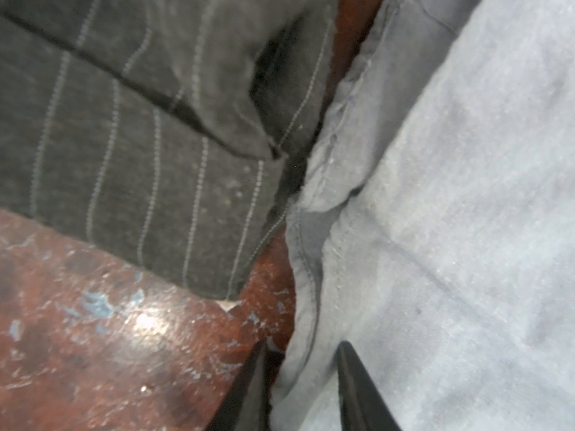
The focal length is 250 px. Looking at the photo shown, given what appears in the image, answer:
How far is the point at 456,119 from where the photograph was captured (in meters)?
0.08

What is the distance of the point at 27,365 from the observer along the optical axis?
93mm

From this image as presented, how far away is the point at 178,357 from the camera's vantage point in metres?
0.10

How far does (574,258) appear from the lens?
9.5 centimetres

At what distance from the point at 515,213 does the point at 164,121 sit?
11.4 cm

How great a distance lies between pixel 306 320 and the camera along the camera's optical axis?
93 mm

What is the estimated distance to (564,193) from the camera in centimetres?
8.8

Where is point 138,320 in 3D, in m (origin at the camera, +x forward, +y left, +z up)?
(0.095, 0.053, -0.035)

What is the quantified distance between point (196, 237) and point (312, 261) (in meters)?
0.05

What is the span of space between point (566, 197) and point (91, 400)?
18.5 centimetres

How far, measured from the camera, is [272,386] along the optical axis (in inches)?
3.82

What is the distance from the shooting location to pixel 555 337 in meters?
0.09

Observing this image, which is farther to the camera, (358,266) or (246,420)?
(358,266)

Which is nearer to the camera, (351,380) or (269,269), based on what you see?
(351,380)

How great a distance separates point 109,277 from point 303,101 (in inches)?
3.44

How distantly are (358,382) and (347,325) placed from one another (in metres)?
0.03

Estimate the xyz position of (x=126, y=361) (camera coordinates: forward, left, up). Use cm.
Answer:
(9.5, 5.7, -4.9)

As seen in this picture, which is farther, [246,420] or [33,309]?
[33,309]

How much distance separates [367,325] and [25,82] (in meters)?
0.11

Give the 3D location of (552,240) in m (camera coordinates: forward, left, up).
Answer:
(0.091, -0.102, -0.009)

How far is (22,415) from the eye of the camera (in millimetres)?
93
